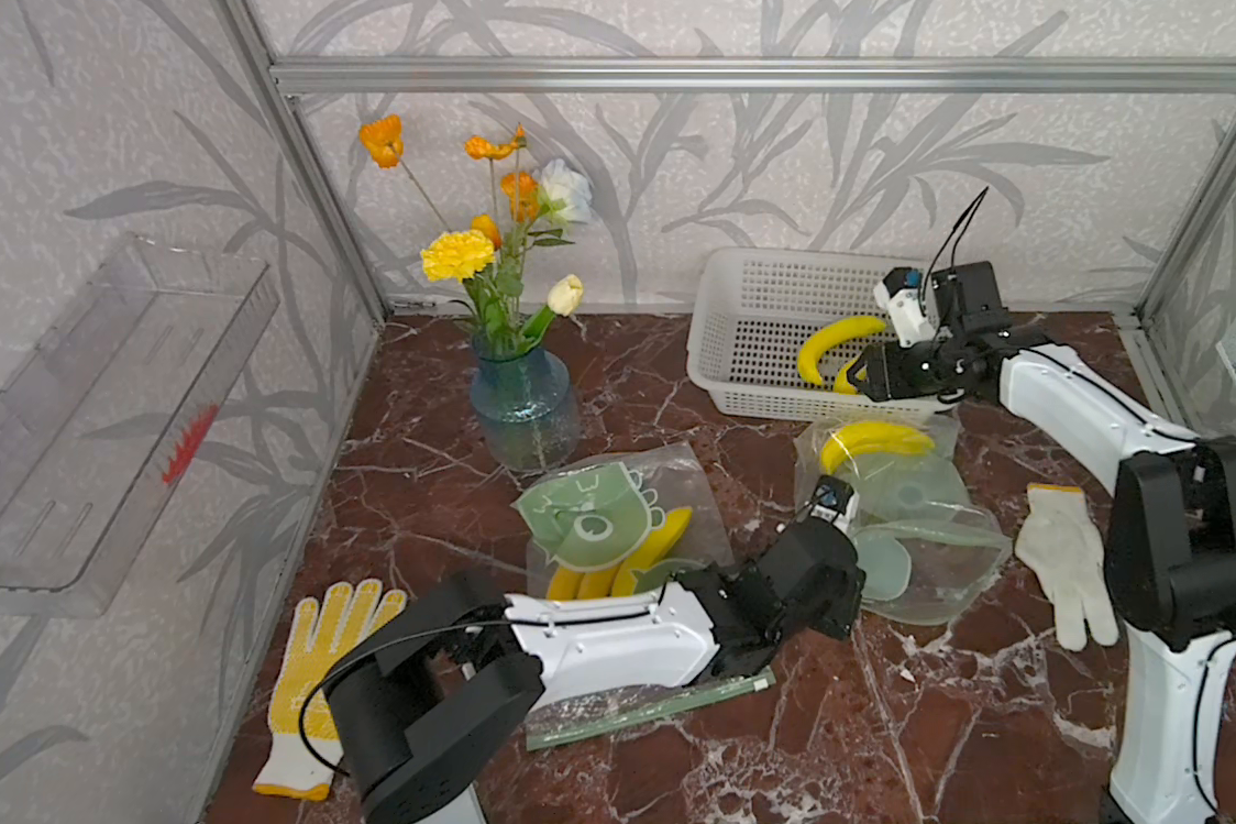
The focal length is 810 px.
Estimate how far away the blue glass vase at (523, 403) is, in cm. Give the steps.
Edge pixels: (472, 403), (574, 403)
Actual span ≈ 12.1 cm
Span in pixels = 574 − 472 = 102 px
Depth = focal length × actual span ÷ span in pixels = 810 × 12.1 ÷ 102 = 96.1 cm
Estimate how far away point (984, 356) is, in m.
0.75
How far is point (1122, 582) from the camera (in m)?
0.59
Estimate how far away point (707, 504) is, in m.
1.01
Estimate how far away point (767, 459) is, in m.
1.06
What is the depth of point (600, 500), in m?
0.97
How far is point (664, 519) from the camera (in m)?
0.95
